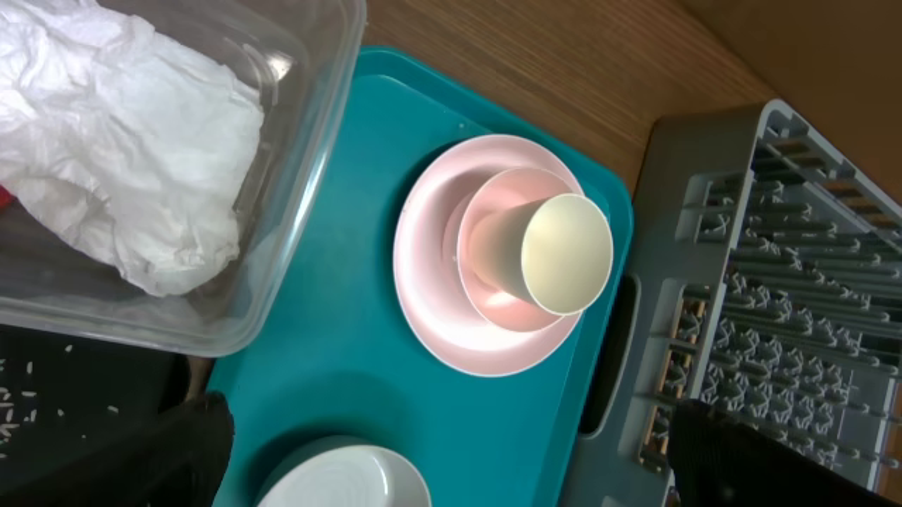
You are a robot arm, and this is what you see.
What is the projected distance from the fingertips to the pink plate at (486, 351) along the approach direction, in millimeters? Approx. 224mm.
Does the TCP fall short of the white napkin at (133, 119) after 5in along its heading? Yes.
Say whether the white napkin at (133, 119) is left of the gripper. Yes.
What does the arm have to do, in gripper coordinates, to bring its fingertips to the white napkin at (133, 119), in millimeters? Left 159mm, up 34mm, forward 162mm.
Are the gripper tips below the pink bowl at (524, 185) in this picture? Yes.
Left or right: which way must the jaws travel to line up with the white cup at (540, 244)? Right.
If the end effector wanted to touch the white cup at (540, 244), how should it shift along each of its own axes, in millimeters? Right 54mm, down 45mm, forward 184mm.
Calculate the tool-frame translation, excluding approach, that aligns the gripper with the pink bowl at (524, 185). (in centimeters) Right 5.3cm, down 3.0cm.
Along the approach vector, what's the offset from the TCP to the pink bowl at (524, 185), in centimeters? Approx. 25.4cm.
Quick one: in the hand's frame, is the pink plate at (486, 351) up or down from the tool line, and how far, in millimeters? Down 157mm.
